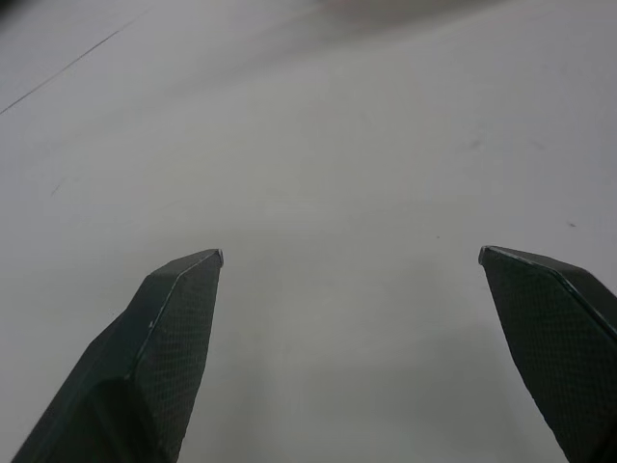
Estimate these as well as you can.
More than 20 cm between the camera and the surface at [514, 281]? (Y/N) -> N.
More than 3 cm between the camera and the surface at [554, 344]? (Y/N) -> Y.
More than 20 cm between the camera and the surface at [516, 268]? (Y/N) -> N.
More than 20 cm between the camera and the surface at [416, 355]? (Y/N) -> N.
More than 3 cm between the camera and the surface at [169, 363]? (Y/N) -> Y.
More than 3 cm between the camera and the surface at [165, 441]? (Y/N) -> Y.
